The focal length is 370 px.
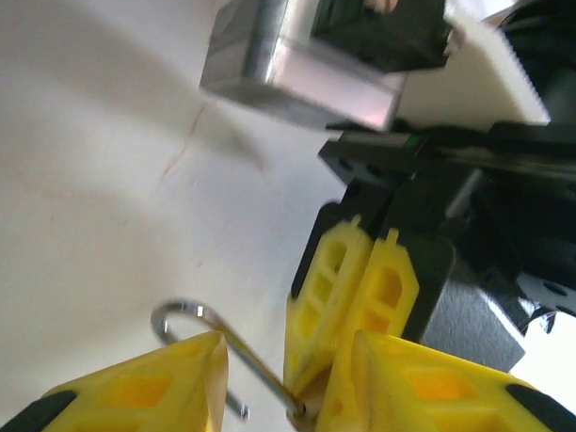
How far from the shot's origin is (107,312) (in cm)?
11.9

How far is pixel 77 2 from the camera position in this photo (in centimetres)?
12.3

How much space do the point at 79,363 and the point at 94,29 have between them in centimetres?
11.1

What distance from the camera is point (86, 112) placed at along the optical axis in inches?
4.77

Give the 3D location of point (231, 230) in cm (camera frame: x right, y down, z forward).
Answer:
(-2.3, 0.6, 15.2)

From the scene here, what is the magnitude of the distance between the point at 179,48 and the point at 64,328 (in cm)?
11.0

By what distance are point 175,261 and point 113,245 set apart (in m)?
0.02

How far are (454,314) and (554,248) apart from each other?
0.116 ft

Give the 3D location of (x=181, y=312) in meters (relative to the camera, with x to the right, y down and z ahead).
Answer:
(-0.038, 0.035, 0.132)

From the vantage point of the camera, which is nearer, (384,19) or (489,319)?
(384,19)

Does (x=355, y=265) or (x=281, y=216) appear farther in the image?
(x=281, y=216)

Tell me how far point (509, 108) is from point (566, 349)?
0.46 m

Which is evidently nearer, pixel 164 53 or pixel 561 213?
pixel 561 213

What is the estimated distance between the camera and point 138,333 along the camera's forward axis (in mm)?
125

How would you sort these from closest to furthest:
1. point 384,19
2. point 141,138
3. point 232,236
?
point 384,19 → point 141,138 → point 232,236

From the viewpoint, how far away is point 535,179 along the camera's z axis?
3.53 inches

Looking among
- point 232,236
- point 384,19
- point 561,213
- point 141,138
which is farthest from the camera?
point 232,236

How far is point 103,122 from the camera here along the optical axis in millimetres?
124

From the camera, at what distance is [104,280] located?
0.12 m

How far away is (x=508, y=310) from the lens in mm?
109

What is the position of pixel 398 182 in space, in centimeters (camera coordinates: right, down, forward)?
(3.5, -1.1, 11.7)

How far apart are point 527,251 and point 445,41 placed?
6.8cm

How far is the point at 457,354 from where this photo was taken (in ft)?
0.32
